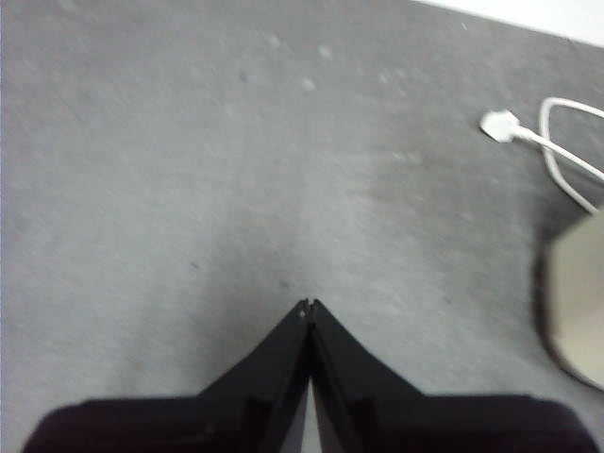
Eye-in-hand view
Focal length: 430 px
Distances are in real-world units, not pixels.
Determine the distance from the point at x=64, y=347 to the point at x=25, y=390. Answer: The 3D distance between the point at x=64, y=347 and the point at x=25, y=390 comes to 3.2 cm.
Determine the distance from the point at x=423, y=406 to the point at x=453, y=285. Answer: The 3D distance between the point at x=423, y=406 and the point at x=453, y=285 comes to 34.6 cm.
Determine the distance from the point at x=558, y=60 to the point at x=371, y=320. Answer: The 3D distance between the point at x=558, y=60 and the point at x=371, y=320 comes to 55.3 cm.
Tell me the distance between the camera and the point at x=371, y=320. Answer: The camera is separated from the point at x=371, y=320 by 34.4 cm.
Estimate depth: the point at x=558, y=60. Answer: The point at x=558, y=60 sits 65.0 cm from the camera.
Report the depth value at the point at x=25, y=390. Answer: The camera is separated from the point at x=25, y=390 by 26.5 cm.
